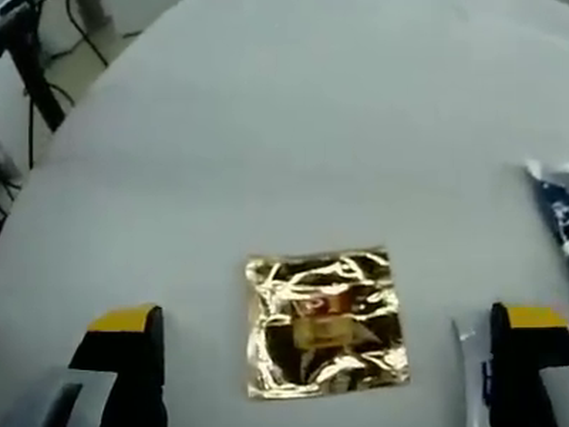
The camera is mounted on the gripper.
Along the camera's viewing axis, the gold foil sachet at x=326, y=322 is 118 mm out.
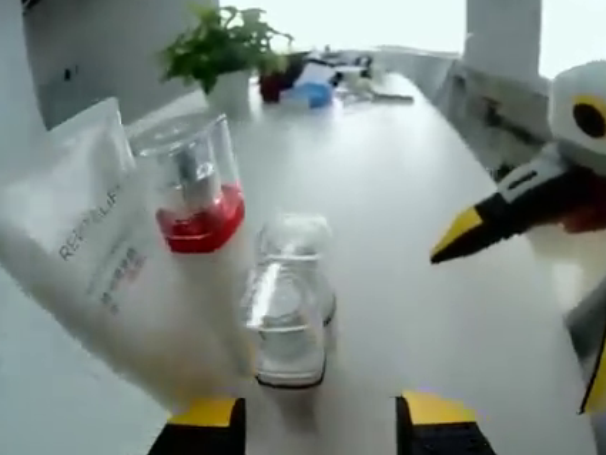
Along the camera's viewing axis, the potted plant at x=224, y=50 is 710 mm out.
